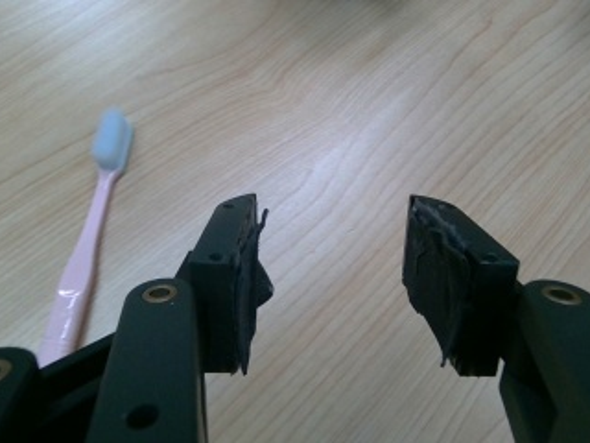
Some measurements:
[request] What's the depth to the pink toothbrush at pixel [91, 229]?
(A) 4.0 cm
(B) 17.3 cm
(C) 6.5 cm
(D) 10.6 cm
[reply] B
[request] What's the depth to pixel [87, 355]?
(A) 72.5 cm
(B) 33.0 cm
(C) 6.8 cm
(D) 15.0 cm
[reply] C
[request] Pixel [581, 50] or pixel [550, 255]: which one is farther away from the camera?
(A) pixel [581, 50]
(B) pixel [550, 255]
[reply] A
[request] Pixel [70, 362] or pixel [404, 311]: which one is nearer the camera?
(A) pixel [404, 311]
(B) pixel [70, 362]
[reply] B
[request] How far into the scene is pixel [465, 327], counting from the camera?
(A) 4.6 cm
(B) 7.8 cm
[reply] B
